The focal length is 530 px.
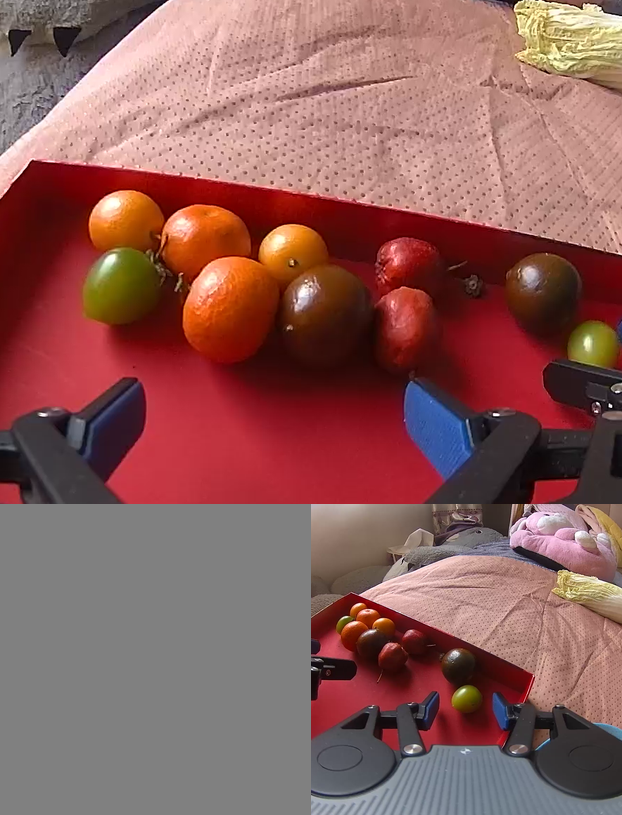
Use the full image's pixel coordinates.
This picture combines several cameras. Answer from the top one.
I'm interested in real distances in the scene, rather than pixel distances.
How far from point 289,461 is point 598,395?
0.123 metres

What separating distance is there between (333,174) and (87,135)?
0.150 metres

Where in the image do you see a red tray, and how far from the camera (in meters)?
(42, 361), 0.192 meters

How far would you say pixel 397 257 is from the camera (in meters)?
0.224

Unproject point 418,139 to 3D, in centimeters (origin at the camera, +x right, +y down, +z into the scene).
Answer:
(7.0, -7.2, 32.8)

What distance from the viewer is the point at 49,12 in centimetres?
62.1

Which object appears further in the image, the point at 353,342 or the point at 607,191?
the point at 607,191

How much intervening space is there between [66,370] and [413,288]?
0.150 m

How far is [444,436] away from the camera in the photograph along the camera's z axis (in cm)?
12.1

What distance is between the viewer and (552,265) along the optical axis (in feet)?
0.728

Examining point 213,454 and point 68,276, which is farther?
point 68,276

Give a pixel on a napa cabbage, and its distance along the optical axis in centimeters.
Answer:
(612,49), 40.1 centimeters

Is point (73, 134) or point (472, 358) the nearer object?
point (472, 358)

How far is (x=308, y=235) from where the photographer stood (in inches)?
8.64

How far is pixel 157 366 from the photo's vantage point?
0.200m

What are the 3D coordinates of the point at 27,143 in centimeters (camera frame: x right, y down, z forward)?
(-17.8, -7.0, 29.1)

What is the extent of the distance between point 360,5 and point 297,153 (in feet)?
0.730

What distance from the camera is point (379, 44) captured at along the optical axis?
40.3cm

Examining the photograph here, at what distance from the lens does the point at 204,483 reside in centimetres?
17.1

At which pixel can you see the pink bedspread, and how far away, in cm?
[337,73], 35.9 cm
